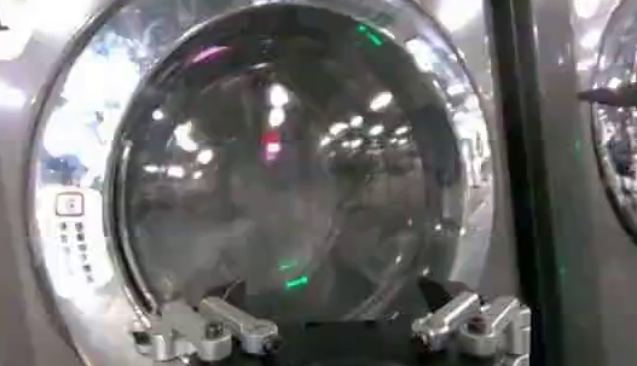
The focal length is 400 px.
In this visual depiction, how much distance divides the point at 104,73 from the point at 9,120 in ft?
0.419

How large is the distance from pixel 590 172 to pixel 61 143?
68.4 cm

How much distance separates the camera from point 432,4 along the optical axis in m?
0.555

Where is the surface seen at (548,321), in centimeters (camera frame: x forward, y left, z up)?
(56.1, -32.8, -19.8)

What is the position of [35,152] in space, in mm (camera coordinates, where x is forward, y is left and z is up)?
(435, 311, 33)

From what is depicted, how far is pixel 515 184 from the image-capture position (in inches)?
22.65

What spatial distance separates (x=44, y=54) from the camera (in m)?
0.457

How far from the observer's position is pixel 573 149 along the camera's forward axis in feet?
1.849

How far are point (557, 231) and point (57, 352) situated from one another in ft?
2.211

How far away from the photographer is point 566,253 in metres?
0.558

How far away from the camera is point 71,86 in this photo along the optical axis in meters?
0.440

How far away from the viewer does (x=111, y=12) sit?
0.457 m

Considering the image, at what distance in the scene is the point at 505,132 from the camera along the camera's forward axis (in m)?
0.576

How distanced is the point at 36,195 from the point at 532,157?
62.8cm

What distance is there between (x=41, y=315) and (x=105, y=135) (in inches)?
9.33

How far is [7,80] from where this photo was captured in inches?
17.88

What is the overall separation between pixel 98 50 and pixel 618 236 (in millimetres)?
728

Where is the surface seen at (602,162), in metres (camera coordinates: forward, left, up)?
(0.570, -0.408, 0.029)
